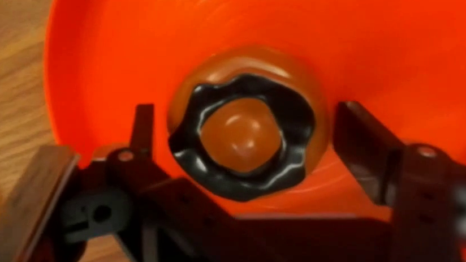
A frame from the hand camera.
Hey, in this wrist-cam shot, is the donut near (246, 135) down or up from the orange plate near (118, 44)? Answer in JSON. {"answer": "down"}
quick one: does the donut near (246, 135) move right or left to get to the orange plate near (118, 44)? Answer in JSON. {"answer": "left"}
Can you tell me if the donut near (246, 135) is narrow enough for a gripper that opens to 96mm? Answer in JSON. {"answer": true}
